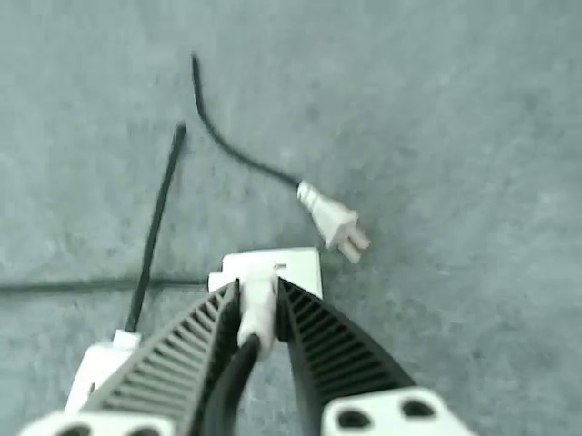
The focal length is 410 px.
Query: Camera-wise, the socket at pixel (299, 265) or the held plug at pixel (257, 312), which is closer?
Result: Going with the held plug.
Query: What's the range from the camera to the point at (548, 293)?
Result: That's 22.7 cm.
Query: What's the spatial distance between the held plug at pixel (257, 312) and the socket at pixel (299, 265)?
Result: Somewhere around 9.2 cm.
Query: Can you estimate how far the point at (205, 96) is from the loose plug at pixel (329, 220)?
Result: Looks like 11.8 cm.
